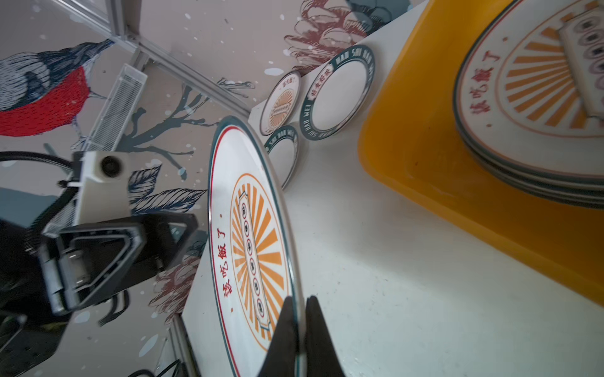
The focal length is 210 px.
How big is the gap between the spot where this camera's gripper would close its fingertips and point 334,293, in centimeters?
20.3

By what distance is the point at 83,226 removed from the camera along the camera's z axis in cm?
18.1

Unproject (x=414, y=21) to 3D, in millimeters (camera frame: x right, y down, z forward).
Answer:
(173, -234, 323)

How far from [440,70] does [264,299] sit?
28.6 centimetres

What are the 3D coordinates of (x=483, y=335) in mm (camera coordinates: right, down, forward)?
(141, 109, 163)

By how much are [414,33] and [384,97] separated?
0.215 ft

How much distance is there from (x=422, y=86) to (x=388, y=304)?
0.747ft

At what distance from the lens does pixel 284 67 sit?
573mm

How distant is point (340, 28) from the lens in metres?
0.425

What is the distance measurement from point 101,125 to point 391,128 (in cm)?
71.5

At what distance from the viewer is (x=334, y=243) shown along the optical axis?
0.301 meters

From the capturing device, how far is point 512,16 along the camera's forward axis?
0.607 ft

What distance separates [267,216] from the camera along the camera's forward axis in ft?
0.429

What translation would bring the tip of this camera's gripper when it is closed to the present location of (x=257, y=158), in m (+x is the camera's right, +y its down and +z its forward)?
(-0.019, -0.062, 0.001)

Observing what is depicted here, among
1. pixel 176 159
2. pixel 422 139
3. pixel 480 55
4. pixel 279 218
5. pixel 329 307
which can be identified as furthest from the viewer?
pixel 176 159

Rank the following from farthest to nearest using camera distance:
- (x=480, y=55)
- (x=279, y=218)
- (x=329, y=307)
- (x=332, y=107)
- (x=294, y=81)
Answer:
(x=294, y=81) → (x=332, y=107) → (x=329, y=307) → (x=480, y=55) → (x=279, y=218)

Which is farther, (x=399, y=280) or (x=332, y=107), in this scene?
(x=332, y=107)

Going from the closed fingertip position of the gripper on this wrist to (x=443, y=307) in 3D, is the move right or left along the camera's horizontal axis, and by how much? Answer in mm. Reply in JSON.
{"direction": "right", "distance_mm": 127}

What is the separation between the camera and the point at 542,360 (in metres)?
0.139

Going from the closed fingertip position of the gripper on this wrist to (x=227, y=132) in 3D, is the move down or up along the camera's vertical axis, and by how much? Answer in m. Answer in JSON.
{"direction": "up", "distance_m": 0.086}

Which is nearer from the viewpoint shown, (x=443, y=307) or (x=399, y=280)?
(x=443, y=307)

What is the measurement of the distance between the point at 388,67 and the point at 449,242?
0.855 feet

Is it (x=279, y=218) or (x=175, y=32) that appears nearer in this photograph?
(x=279, y=218)

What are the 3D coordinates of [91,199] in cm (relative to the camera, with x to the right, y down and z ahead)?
(-20.6, 1.3, 20.8)

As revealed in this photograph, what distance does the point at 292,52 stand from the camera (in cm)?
52.1

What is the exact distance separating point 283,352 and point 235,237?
13.1 cm

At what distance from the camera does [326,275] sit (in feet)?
0.966
